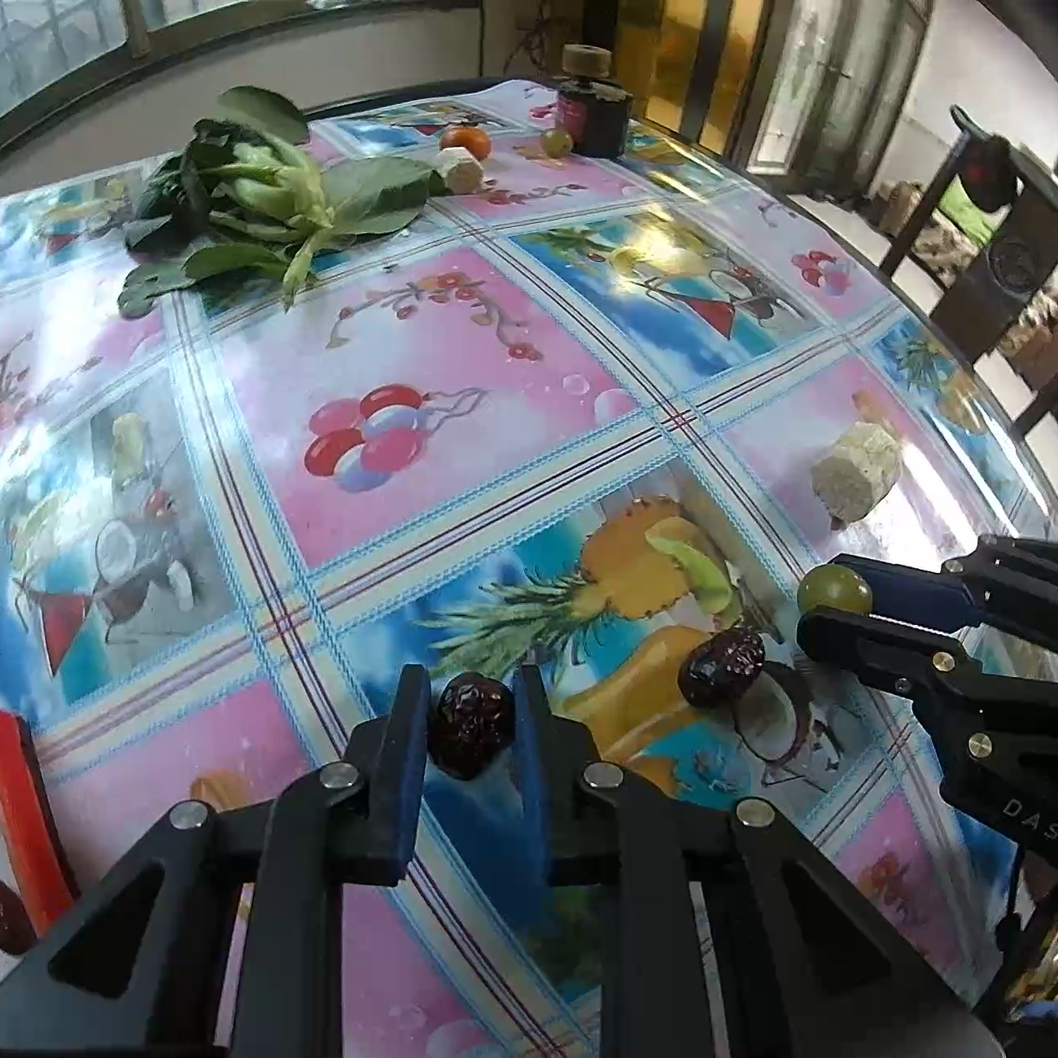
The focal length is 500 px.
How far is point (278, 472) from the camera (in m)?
0.16
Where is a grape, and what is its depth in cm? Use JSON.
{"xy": [555, 142], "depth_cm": 26.6}
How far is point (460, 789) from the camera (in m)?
0.12
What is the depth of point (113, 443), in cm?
16.3
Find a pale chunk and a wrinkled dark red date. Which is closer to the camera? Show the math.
Pale chunk: pixel (461, 170), depth ≈ 22.8 cm
Wrinkled dark red date: pixel (471, 728), depth ≈ 11.3 cm
Compare the depths: 11.3 < 22.8
Closer to the camera: wrinkled dark red date
